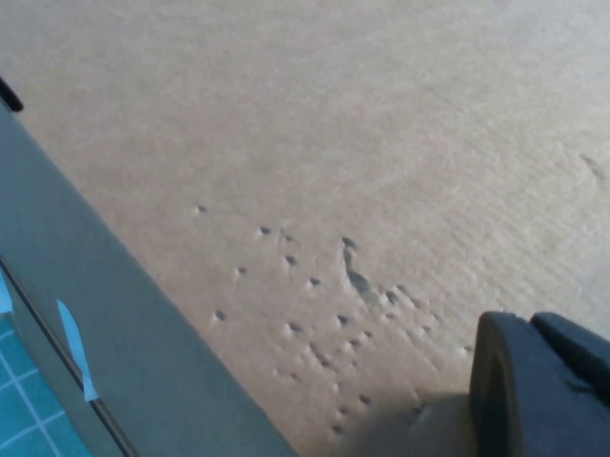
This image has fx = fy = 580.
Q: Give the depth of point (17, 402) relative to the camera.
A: Close to 42.3 cm.
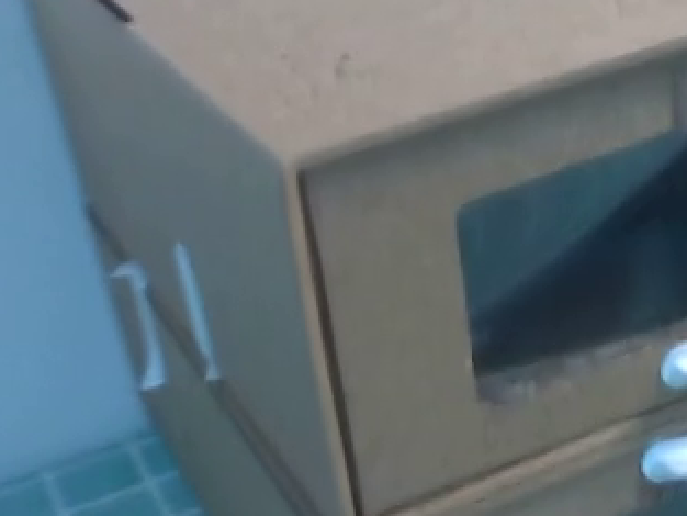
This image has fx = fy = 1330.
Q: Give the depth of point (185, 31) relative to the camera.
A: Close to 47.6 cm.
